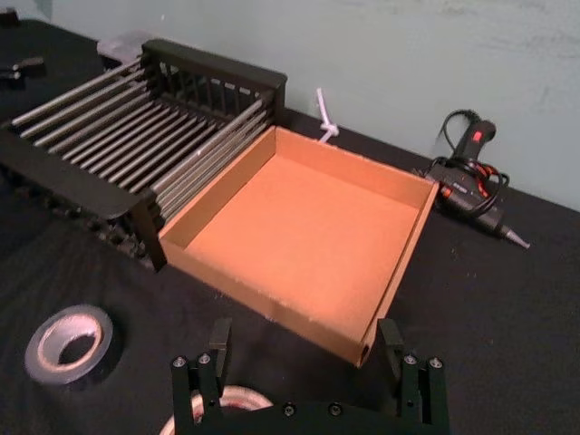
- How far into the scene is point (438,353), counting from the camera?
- 28.6 cm
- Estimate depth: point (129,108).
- 47.6 cm
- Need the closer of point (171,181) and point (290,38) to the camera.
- point (171,181)
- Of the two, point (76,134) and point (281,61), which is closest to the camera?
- point (76,134)
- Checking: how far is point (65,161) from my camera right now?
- 30.3 cm
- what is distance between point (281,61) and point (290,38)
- 3.6 cm
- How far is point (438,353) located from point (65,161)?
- 35.0 cm
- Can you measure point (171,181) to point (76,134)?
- 20.2 cm
